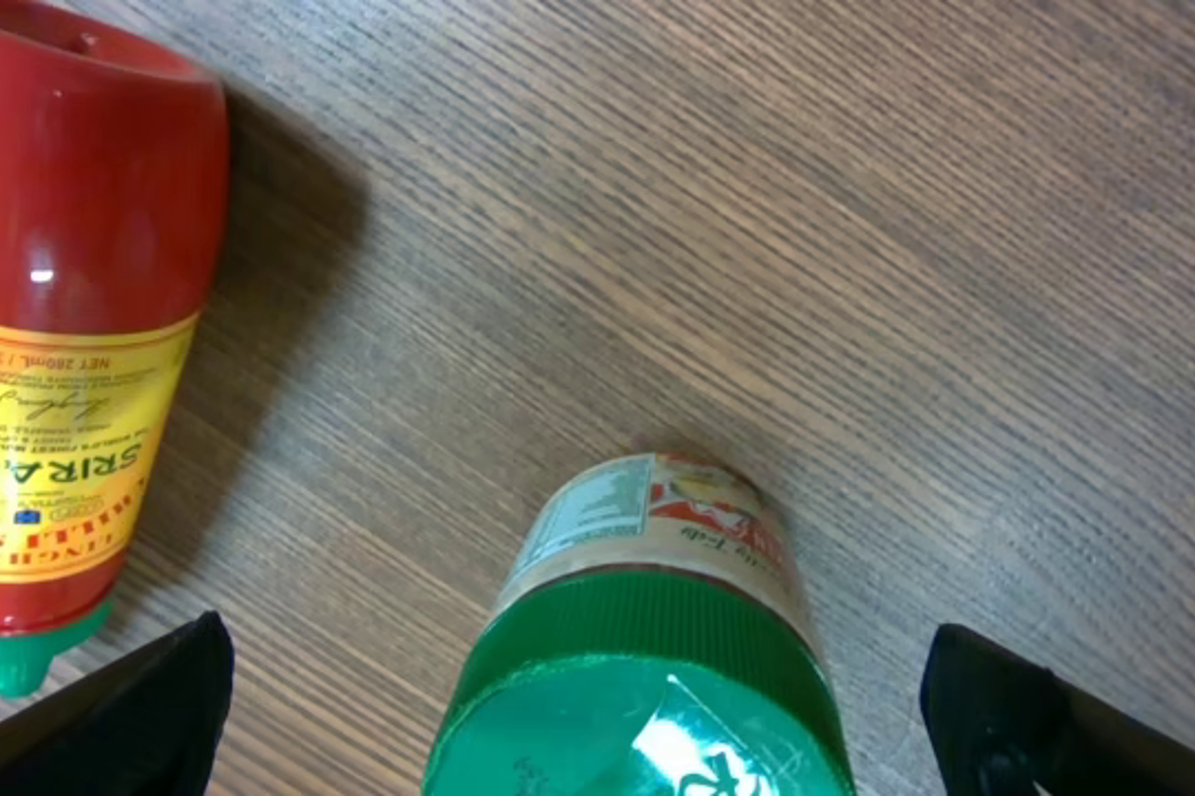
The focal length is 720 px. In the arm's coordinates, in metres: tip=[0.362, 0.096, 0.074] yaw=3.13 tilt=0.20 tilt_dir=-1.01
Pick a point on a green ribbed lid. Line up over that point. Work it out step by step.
Green ribbed lid: pixel (645, 693)
Going straight down, the gripper lands at: (588, 597)
Offset right in the picture ~ 0.009 m
Offset up in the picture ~ -0.008 m
Picture right, in the arm's axes = (cos(yaw), sin(yaw)) = (cos(3.13), sin(3.13)) = (-1.000, 0.012)
Picture up, in the arm's axes = (-sin(yaw), cos(yaw)) = (-0.012, -1.000)
Move = offset right * picture right + offset up * picture up = 0.009 * (-1.000, 0.012) + (-0.008) * (-0.012, -1.000) = (-0.009, 0.008) m
Goal = tip + move = (0.362, 0.096) + (-0.009, 0.008) = (0.353, 0.104) m
Length of the move = sqrt((-0.009)**2 + 0.008**2) = 0.012 m
Already lined up (within 0.02 m)? 0.012 < 0.02, so yes
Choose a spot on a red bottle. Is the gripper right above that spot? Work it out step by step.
Red bottle: pixel (49, 122)
Going straight down, the gripper lands at: (588, 597)
Offset right in the picture ~ -0.096 m
Offset up in the picture ~ 0.072 m
Picture right, in the arm's axes = (cos(yaw), sin(yaw)) = (cos(3.13), sin(3.13)) = (-1.000, 0.012)
Picture up, in the arm's axes = (-sin(yaw), cos(yaw)) = (-0.012, -1.000)
Move = offset right * picture right + offset up * picture up = -0.096 * (-1.000, 0.012) + 0.072 * (-0.012, -1.000) = (0.095, -0.073) m
Goal = tip + move = (0.362, 0.096) + (0.095, -0.073) = (0.457, 0.023) m
Length of the move = sqrt(0.095**2 + (-0.073)**2) = 0.120 m
Lined up (within 0.02 m)? 0.120 >= 0.02, so no
